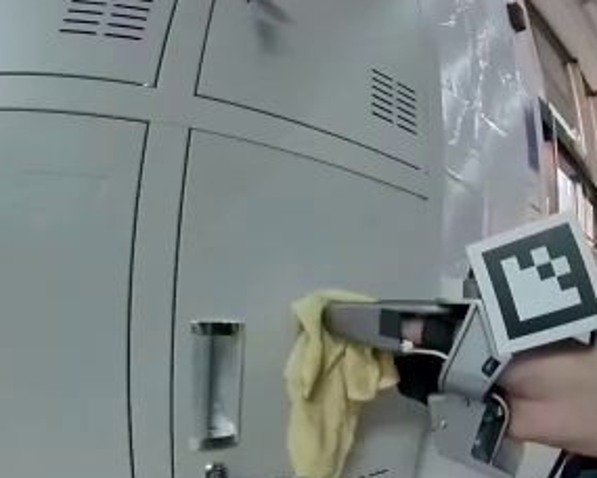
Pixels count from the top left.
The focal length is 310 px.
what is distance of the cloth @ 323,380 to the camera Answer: 24.1 centimetres
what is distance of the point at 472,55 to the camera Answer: 62.2 centimetres
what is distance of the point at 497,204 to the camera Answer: 59.5 centimetres
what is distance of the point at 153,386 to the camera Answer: 19.9 centimetres
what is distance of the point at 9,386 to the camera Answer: 15.2 centimetres
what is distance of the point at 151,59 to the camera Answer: 23.8 centimetres
